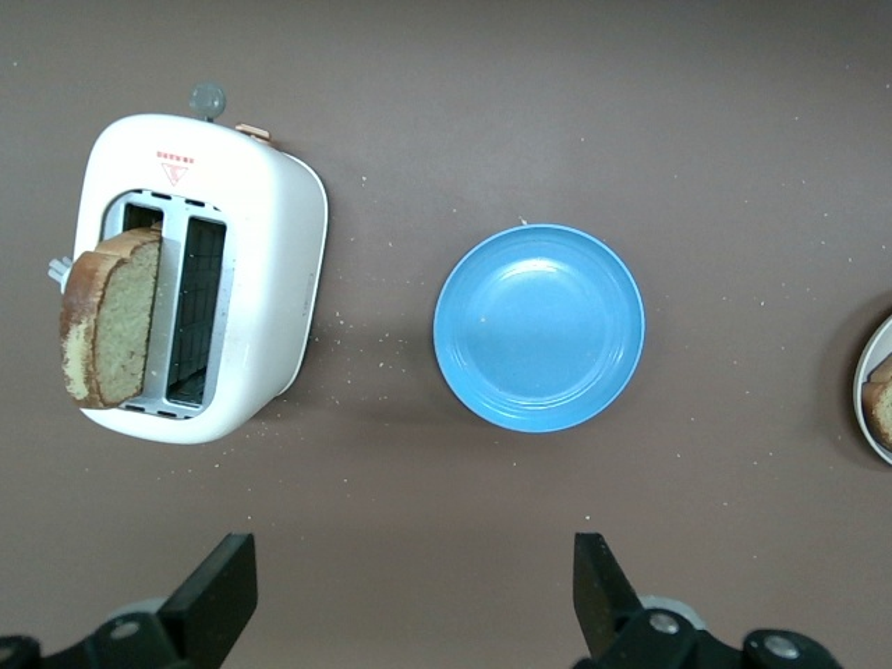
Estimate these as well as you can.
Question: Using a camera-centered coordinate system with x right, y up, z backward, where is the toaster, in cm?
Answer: (-13.6, 8.6, -34.8)

